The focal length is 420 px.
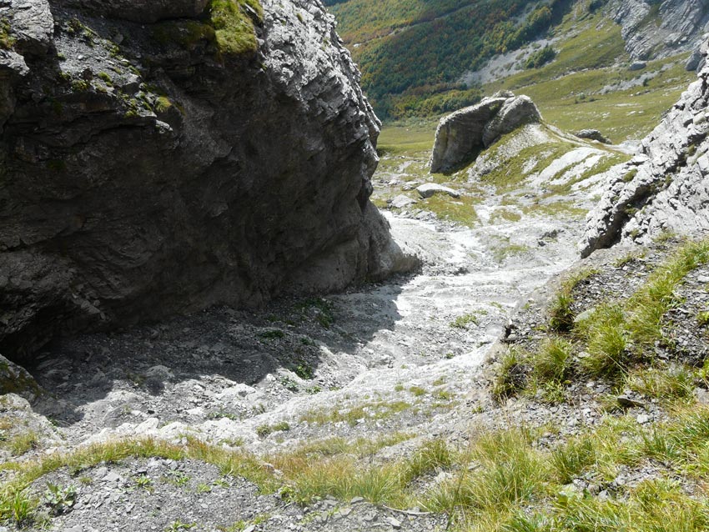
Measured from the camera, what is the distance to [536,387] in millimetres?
11195

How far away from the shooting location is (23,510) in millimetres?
7562

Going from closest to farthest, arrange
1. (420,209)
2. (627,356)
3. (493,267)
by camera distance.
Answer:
1. (627,356)
2. (493,267)
3. (420,209)

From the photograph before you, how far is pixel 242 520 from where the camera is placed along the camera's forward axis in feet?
25.6

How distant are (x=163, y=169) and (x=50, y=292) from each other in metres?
7.25

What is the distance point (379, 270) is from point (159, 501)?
33.8 metres

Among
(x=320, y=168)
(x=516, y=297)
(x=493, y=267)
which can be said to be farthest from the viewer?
(x=493, y=267)

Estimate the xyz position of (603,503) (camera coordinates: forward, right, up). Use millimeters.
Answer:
(5891, 3455, -3293)

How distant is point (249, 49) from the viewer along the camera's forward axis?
21.4 meters

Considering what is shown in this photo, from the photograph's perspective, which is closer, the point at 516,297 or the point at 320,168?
the point at 320,168

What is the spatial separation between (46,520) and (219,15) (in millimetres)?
21964

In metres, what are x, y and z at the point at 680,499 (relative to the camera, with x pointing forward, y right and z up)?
(5.56, 4.27, -3.07)

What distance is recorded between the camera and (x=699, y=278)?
10859 millimetres

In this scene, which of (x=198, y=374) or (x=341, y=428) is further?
(x=198, y=374)

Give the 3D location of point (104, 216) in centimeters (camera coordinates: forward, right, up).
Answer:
(1942, -1143, 227)

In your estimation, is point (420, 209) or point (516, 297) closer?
point (516, 297)

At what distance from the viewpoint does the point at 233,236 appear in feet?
88.4

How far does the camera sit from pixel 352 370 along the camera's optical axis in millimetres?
25000

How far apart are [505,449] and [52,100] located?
18755 mm

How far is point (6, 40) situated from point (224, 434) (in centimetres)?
1533

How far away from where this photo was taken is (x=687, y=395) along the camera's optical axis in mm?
8352

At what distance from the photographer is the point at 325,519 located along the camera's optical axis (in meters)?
7.36

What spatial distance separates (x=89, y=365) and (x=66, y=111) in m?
10.6
